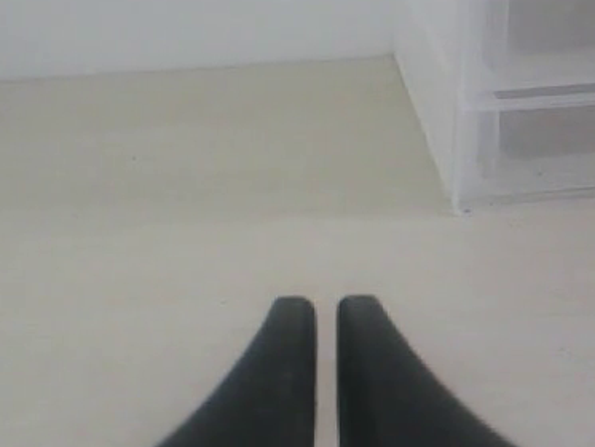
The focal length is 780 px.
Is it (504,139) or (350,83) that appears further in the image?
(350,83)

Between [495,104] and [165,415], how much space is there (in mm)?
245

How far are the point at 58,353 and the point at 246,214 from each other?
0.468 feet

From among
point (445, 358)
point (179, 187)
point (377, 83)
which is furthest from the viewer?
point (377, 83)

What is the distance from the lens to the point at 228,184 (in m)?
0.52

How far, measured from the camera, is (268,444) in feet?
0.25

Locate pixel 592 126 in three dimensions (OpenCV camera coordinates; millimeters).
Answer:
(176, -57, 460)

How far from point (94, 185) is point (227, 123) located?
0.11 m

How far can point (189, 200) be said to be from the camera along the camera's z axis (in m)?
0.51

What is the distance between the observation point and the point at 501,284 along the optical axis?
421 millimetres

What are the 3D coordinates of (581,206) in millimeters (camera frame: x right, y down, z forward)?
(174, -10, 476)

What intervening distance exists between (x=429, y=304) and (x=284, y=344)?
1.061ft

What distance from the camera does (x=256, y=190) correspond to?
1.688ft

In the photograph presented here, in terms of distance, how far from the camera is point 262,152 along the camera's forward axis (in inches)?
21.85

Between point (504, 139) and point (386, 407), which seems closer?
point (386, 407)

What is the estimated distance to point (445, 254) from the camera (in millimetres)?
446

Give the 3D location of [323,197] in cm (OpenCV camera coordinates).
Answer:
(1.6, -1.7, 50.4)

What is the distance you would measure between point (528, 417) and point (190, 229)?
23.0 cm

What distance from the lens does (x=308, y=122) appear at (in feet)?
1.93

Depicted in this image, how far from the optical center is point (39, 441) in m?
0.36

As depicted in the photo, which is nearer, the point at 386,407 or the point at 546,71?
the point at 386,407

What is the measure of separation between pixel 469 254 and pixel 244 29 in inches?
12.45

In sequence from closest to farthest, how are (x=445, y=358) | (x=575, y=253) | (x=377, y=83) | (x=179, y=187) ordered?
(x=445, y=358)
(x=575, y=253)
(x=179, y=187)
(x=377, y=83)
